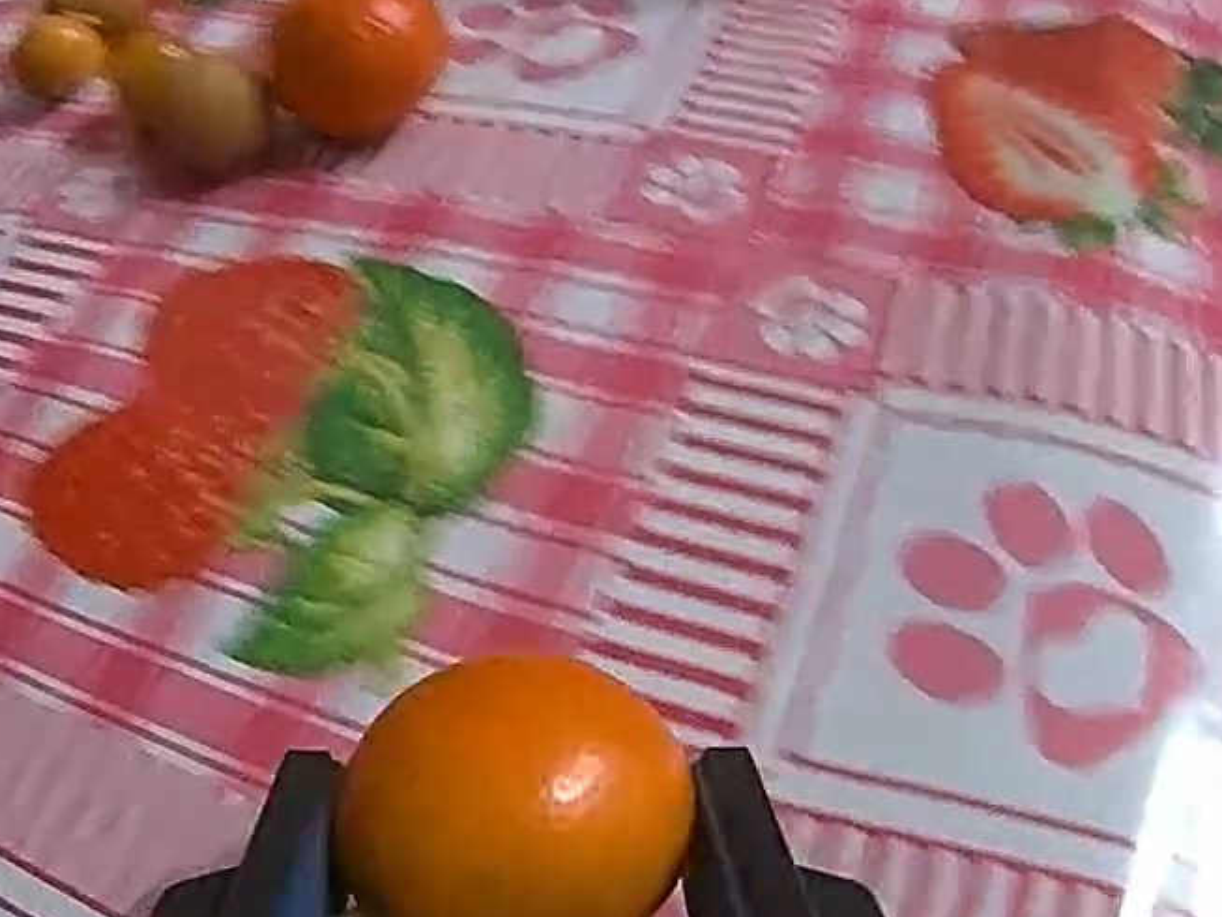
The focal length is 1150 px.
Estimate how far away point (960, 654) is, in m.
0.154
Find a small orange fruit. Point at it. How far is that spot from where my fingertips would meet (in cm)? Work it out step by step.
Where the fingertips would meet: pixel (519, 815), depth ~ 12.9 cm
Small orange fruit: pixel (513, 818), depth ~ 10.2 cm
Forward = object depth - fingertip depth = 10.2 - 12.9 = -2.7 cm
Right of the fingertips ~ -0.1 cm
Down from the fingertips ~ -0.7 cm
Straight-line distance = sqrt(forward**2 + right**2 + down**2) = sqrt((-2.7)**2 + (-0.1)**2 + (-0.7)**2) = 2.8 cm
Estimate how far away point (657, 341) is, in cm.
19.6
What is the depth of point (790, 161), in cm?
21.8
